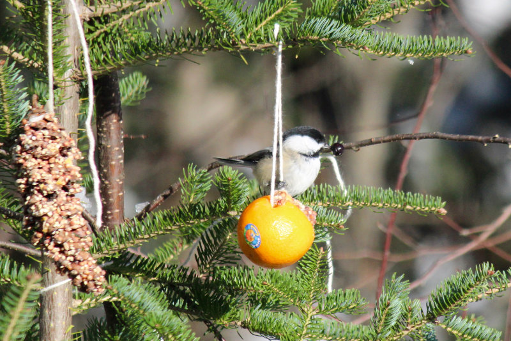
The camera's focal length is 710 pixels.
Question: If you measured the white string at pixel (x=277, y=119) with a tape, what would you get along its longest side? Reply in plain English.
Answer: It's about 5.6 in long.

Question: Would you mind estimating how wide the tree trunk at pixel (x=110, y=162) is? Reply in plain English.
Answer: Best guess: 0.9 in.

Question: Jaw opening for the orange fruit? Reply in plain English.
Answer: Just about 2.3 in.

